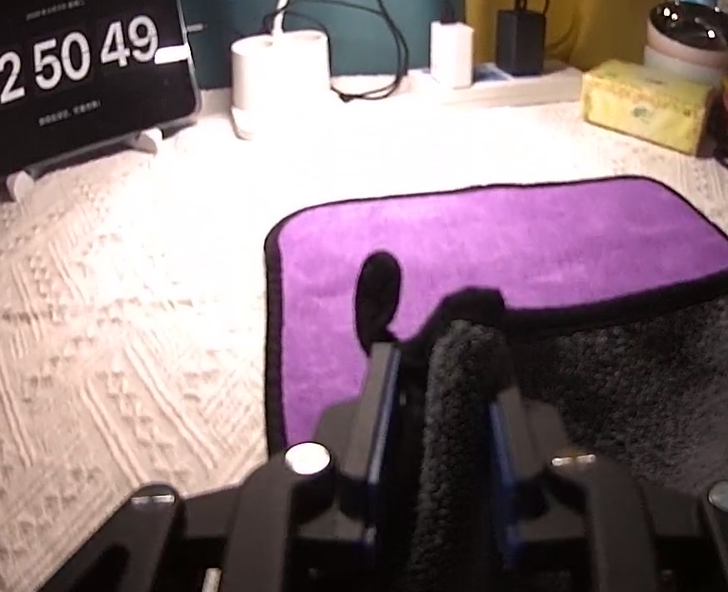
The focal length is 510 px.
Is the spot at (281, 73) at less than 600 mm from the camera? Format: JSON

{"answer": true}

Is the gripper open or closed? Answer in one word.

Closed

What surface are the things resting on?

They are on a table covered with a textured, white cloth.

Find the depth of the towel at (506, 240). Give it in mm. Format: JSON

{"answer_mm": 301}

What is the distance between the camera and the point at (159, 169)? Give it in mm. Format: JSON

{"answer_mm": 394}

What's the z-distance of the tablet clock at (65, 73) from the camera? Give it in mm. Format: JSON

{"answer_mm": 378}

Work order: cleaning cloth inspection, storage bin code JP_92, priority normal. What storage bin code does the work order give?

JP_92

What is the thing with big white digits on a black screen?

It is a screen showing a digital clock.

